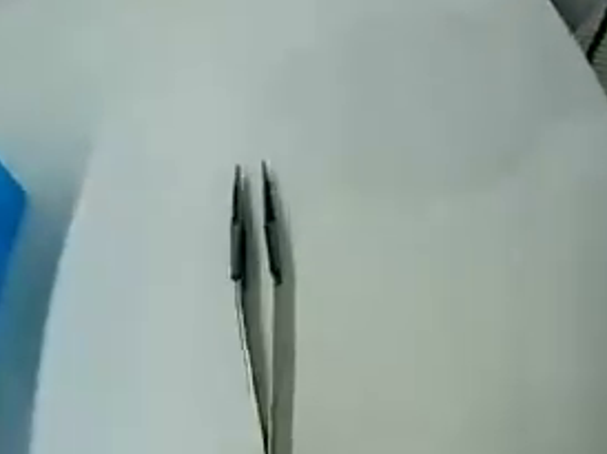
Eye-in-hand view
* **lens-to-surface at (x=552, y=401) distance:** 12.8 cm
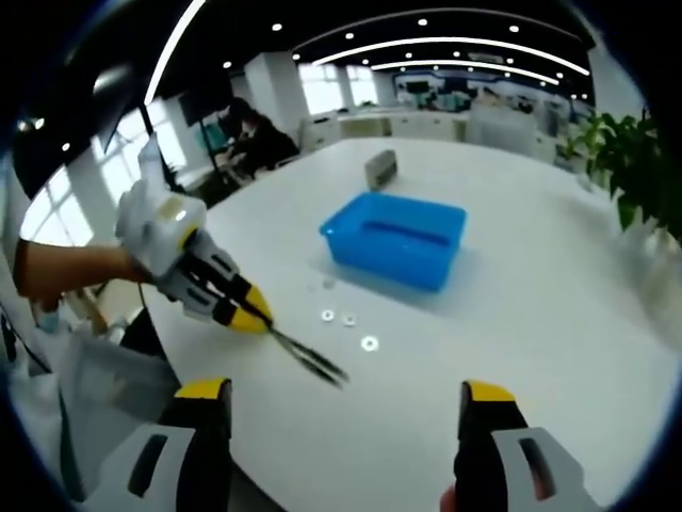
* **lens-to-tweezers at (x=303, y=357) distance:** 22.0 cm
